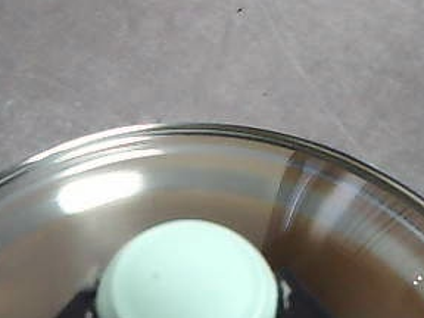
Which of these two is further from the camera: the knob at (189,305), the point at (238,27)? the point at (238,27)
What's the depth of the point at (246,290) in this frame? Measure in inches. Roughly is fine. 4 inches
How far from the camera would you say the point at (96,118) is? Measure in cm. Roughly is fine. 41 centimetres
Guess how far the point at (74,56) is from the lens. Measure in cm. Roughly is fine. 45 centimetres
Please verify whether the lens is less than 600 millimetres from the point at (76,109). yes
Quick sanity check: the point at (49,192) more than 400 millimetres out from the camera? no
